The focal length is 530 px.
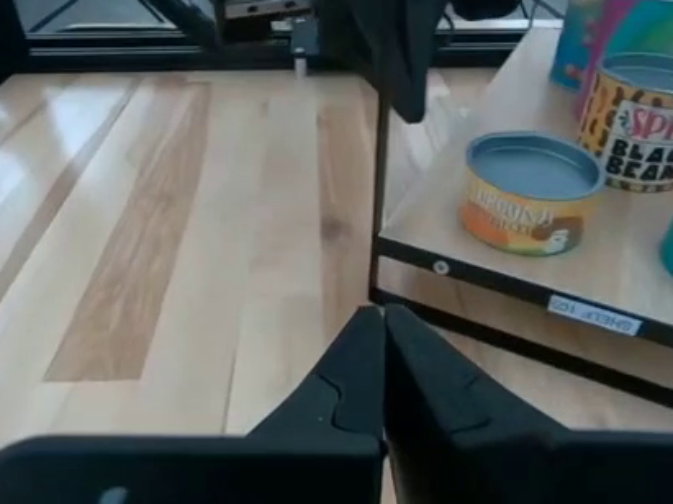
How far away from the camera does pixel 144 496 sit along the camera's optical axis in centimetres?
3.5

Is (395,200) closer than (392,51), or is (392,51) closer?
(392,51)

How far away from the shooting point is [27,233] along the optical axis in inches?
13.77

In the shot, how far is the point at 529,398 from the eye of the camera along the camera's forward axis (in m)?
0.26

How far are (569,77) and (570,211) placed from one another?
0.23 meters

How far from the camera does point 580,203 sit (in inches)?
9.75

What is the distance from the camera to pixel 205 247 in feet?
1.12

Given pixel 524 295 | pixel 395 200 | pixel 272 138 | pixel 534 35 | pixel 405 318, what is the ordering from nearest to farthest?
1. pixel 405 318
2. pixel 524 295
3. pixel 395 200
4. pixel 272 138
5. pixel 534 35

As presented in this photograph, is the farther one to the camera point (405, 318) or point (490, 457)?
point (405, 318)

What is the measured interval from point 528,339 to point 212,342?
16.6 centimetres

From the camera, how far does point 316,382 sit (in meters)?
0.07

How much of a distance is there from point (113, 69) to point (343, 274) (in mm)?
423

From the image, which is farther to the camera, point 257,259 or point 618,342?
point 257,259

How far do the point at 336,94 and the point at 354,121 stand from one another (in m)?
0.07

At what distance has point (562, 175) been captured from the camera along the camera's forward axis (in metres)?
0.26

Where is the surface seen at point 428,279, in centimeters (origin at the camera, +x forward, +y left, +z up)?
(31.5, -5.4, -1.6)

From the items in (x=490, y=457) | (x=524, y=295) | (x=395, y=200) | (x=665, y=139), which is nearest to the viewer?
(x=490, y=457)

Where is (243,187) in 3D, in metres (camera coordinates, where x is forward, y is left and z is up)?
(0.399, 0.071, 0.049)

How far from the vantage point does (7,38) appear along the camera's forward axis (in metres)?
0.55

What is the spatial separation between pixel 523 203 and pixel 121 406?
0.21 metres

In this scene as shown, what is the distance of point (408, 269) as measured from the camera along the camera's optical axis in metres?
0.32

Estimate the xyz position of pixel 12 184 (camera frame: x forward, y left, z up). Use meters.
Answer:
(0.398, 0.249, 0.052)

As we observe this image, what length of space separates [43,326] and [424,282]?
214 mm
